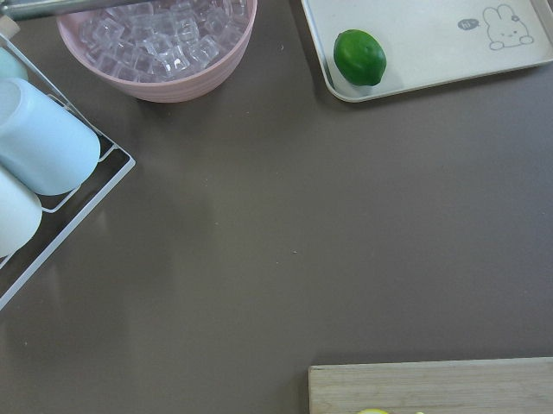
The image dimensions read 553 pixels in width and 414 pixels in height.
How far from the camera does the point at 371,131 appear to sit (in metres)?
0.469

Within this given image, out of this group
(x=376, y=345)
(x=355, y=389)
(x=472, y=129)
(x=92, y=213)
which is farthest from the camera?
(x=472, y=129)

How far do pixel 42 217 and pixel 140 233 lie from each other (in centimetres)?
10.6

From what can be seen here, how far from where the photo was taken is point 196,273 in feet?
1.385

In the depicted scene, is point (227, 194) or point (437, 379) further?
point (227, 194)

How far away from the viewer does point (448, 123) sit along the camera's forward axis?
0.474m

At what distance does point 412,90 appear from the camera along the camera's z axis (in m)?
0.484

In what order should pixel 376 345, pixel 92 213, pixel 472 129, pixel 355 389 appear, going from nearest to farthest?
pixel 355 389 < pixel 376 345 < pixel 92 213 < pixel 472 129

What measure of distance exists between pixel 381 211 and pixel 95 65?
1.106ft

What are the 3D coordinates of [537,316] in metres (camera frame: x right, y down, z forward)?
(0.272, 0.112, 0.418)

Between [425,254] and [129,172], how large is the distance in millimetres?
338

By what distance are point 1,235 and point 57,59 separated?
0.873 ft

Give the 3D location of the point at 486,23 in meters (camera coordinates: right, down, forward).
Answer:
(0.267, -0.237, 0.509)

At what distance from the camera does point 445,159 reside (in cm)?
46.2

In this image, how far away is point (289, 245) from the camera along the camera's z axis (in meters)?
0.432

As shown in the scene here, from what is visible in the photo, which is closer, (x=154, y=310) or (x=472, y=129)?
(x=154, y=310)

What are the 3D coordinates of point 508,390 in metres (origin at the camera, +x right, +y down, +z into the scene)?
(0.223, 0.174, 0.385)

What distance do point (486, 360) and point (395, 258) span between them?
131mm

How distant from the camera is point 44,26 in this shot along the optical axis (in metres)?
0.498

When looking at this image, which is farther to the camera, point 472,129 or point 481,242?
point 472,129

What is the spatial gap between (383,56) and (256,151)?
0.177m

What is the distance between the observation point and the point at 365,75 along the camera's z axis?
0.451 m

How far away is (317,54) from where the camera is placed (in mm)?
494
